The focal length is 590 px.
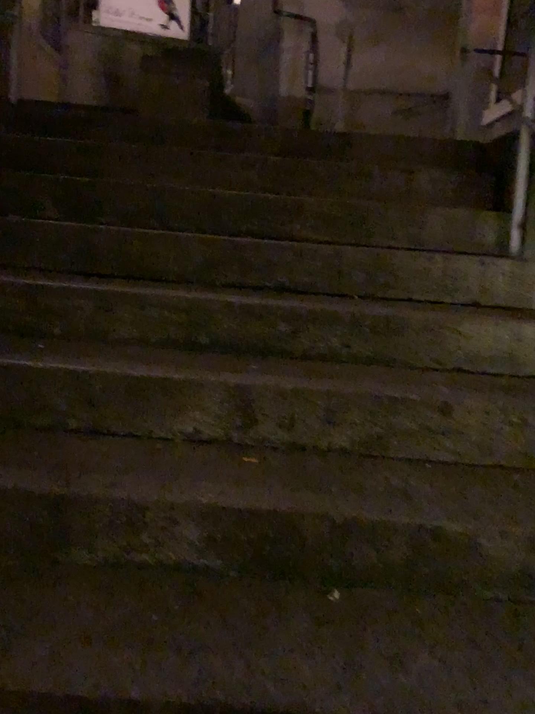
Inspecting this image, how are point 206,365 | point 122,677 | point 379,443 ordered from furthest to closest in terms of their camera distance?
point 206,365
point 379,443
point 122,677

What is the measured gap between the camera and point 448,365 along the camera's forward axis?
67.4 inches

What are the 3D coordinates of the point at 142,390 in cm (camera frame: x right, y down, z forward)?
(-31, 10, 147)

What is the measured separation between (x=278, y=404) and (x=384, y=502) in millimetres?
360

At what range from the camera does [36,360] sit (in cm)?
153

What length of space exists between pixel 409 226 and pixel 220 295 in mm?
971

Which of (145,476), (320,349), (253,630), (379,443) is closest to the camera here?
(253,630)

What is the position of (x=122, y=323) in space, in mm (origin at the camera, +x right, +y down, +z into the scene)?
(-425, -76, 1744)

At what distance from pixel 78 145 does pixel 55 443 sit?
1768mm

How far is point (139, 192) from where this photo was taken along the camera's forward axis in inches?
93.0

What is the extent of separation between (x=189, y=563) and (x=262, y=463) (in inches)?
11.3

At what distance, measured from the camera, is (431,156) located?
288 cm

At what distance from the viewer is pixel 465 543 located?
1194 millimetres

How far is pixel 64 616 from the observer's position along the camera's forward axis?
1.05m

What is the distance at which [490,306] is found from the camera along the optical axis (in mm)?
1929

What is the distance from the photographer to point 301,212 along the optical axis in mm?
2295

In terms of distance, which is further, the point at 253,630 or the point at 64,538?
the point at 64,538

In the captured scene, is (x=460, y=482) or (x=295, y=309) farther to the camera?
(x=295, y=309)

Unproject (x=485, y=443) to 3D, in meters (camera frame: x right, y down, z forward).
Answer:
(0.54, 0.23, 1.47)

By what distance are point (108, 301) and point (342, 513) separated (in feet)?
3.15

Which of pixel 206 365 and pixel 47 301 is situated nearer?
pixel 206 365

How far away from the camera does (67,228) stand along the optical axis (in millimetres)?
2135

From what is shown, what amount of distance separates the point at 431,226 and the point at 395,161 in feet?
2.03
